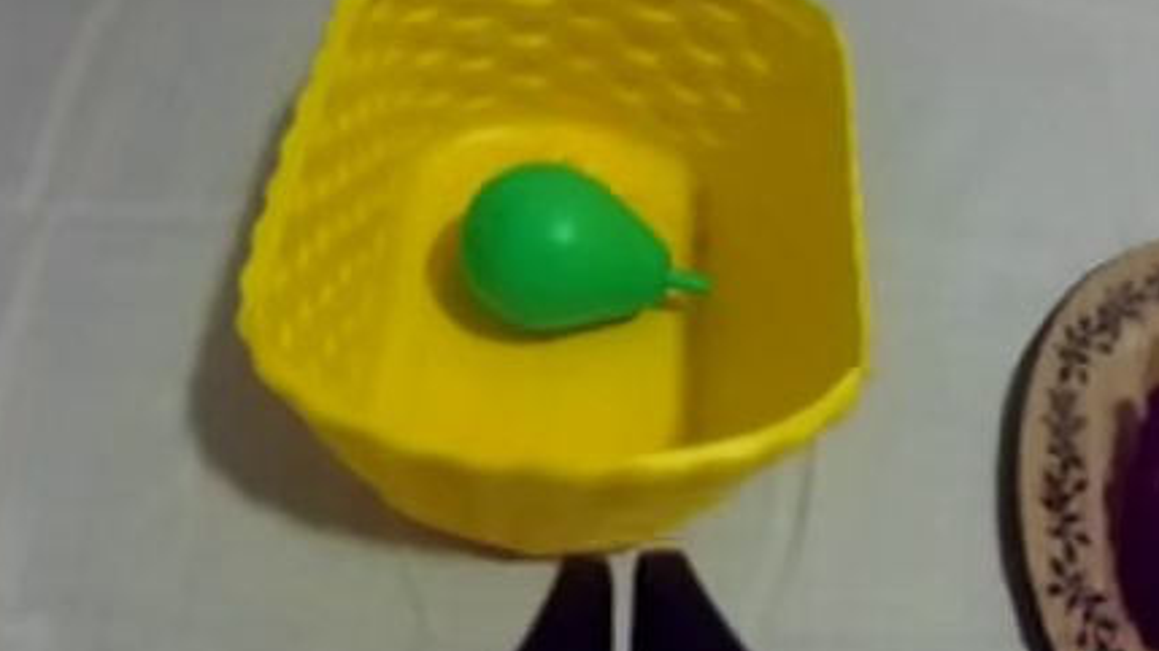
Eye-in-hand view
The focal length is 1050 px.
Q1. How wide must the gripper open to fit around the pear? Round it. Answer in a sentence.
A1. The breadth of the pear is about 8 cm.

